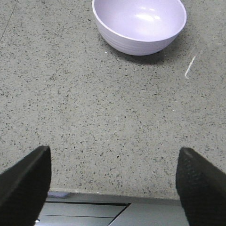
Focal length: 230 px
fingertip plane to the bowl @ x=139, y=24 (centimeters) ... 30.3
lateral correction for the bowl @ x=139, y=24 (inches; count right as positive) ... 1.7
